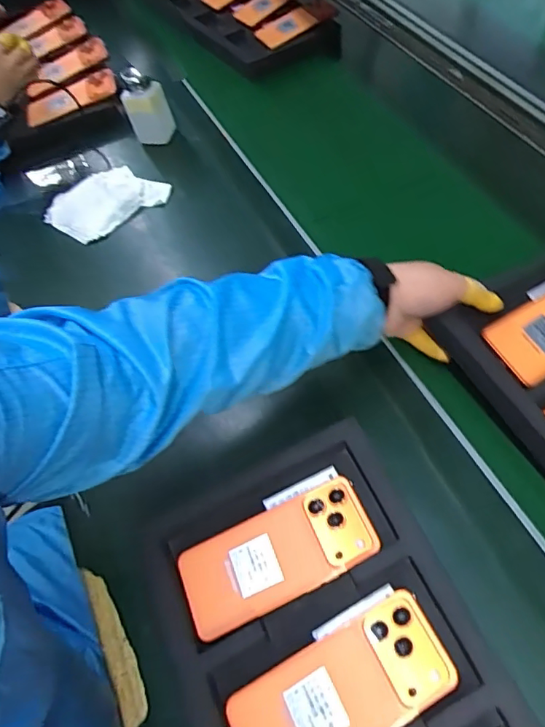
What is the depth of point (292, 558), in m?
0.42
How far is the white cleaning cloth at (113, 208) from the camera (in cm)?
75.2
